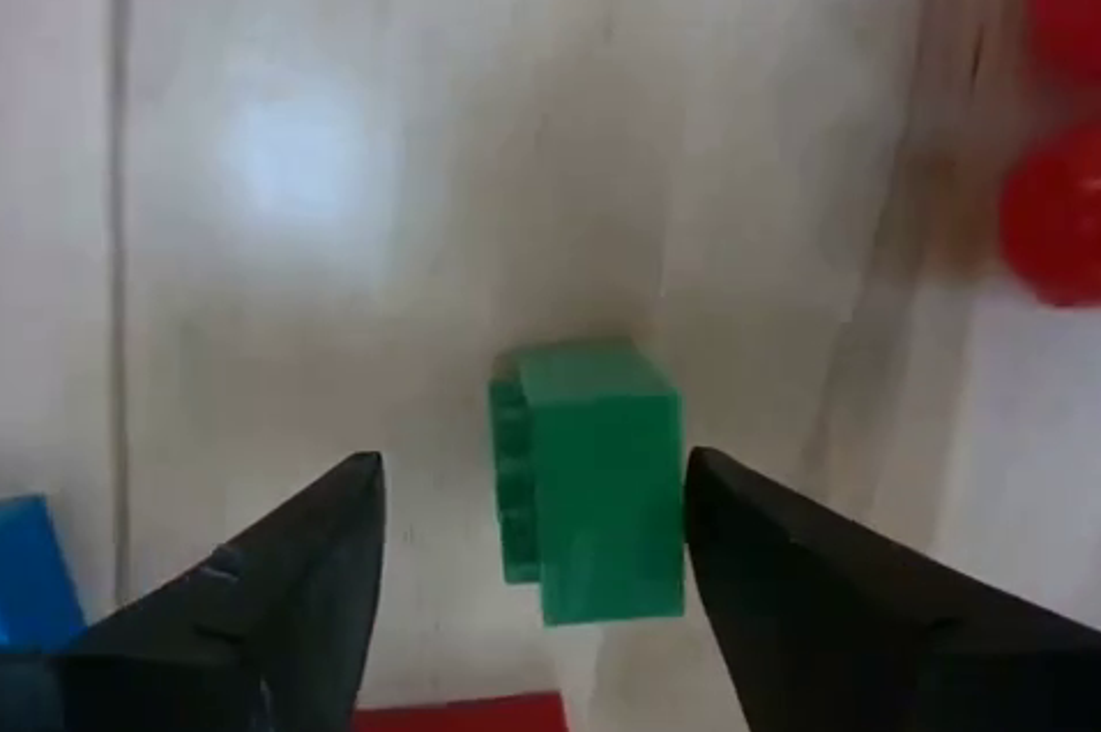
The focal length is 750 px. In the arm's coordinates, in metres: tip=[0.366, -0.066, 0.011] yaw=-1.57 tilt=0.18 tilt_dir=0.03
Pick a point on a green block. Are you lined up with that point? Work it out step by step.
Green block: pixel (583, 401)
Where the gripper would land: (553, 489)
Gap right in the picture ~ 0.003 m
Gap up in the picture ~ 0.016 m
Picture right, in the arm's axes = (cos(yaw), sin(yaw)) = (cos(-1.57), sin(-1.57)) = (0.001, -1.000)
Picture up, in the arm's axes = (-sin(yaw), cos(yaw)) = (1.000, 0.001)
Move = gap right * picture right + gap up * picture up = 0.003 * (0.001, -1.000) + 0.016 * (1.000, 0.001) = (0.016, -0.003) m
New position = tip + move = (0.366, -0.066) + (0.016, -0.003) = (0.382, -0.069) m
Distance to move = sqrt(0.016**2 + (-0.003)**2) = 0.016 m
Lined up (within 0.02 m)? 0.016 < 0.02, so yes
